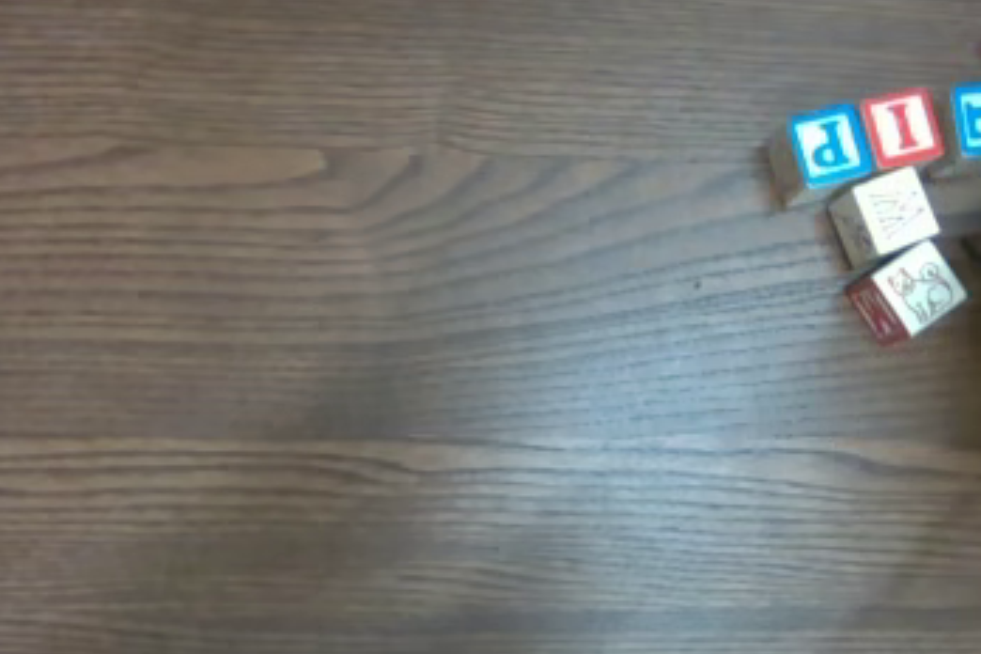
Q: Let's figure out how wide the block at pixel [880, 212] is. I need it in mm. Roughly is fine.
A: 38
